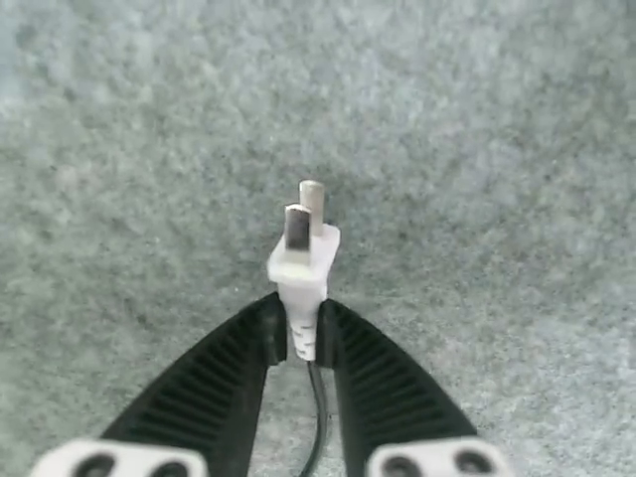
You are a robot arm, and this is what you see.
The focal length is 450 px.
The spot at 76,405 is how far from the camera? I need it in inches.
5.9 inches
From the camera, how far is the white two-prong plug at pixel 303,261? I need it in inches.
4.6 inches
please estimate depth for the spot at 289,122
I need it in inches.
4.6 inches
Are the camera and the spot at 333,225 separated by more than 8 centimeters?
yes
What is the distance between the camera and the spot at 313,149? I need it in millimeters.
120 millimeters
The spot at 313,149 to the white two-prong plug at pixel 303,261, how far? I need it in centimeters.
3.0 centimeters
